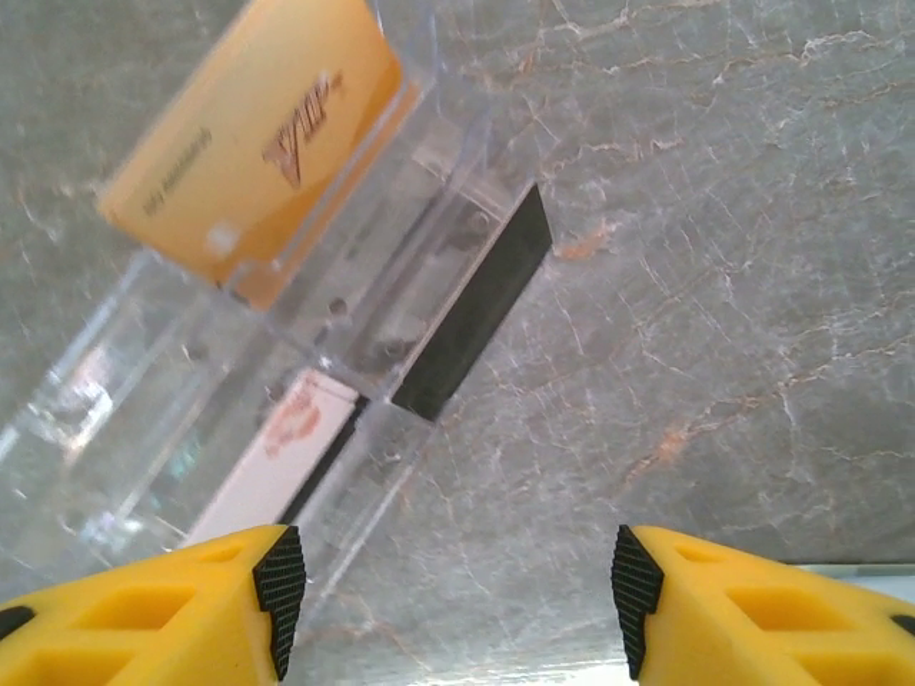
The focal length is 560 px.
The pale card at pixel [278, 458] on the left side of the tool? Answer: Yes
Does the orange card at pixel [250, 135] lie on the left-hand or right-hand side of the gripper? Answer in a sentence. Answer: Aligning the TCP with the orange card at pixel [250, 135] requires a shift to the left.
Suppose you drive the end effector forward by 9 centimetres. Would you still come up short of the black card at pixel [473, 307]? Answer: Yes
Depth of the orange card at pixel [250, 135] from the viewer? Answer in a sentence. Answer: The orange card at pixel [250, 135] sits 14.4 centimetres from the camera.
So how far away from us is the pale card at pixel [278, 458] in this picture? Answer in a sentence. Answer: From the viewpoint of this photo, the pale card at pixel [278, 458] is 17.8 centimetres away.
